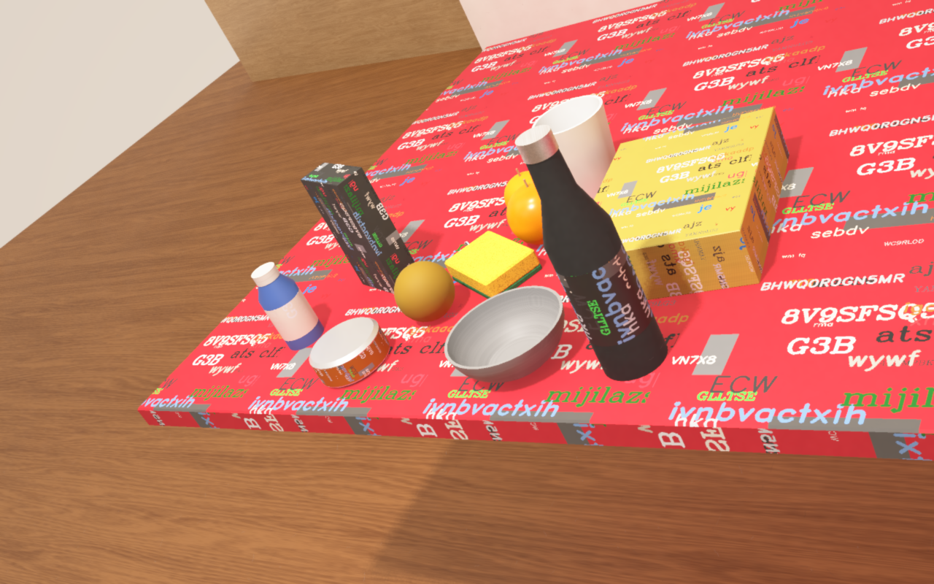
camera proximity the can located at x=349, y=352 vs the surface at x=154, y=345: can located at x=349, y=352
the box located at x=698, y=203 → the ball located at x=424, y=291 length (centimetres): 30.1
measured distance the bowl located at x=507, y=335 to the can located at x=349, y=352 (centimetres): 17.4
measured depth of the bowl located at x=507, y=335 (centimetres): 99.2
